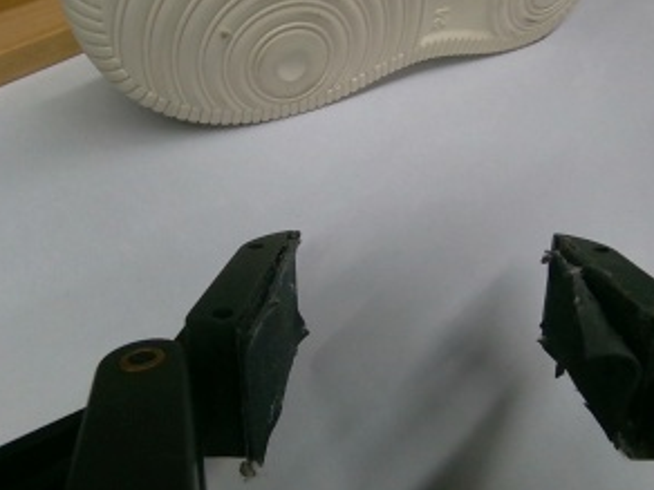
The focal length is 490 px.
| pixel column 110, row 72 distance to camera | 5 in |
| pixel column 137, row 370 to pixel column 469, row 10 dist | 5 in |
| sensor-to-pixel column 404, row 218 distance | 5 in |
| distance from camera to pixel column 437, row 12 | 6 in |
| distance from camera to pixel column 469, row 10 | 6 in |
| camera proximity pixel column 131, row 39 vs pixel column 137, row 370 | Pixel column 137, row 370 |
| pixel column 319, row 265 depth value | 5 in |
